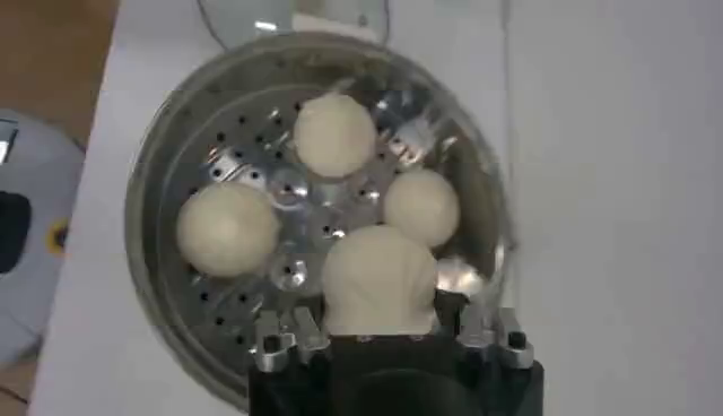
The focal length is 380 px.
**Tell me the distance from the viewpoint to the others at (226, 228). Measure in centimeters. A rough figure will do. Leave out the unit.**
27

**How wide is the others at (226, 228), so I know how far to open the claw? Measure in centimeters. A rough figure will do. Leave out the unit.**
8

